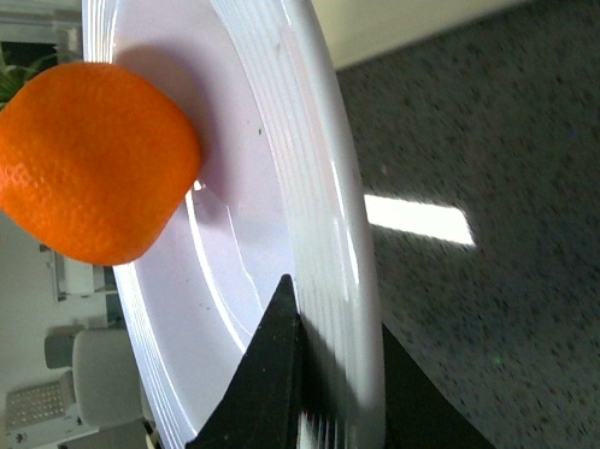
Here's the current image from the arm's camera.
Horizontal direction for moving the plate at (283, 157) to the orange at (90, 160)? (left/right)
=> left
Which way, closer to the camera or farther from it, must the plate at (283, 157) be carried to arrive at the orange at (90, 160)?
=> farther
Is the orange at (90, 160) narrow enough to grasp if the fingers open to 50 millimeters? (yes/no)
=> No
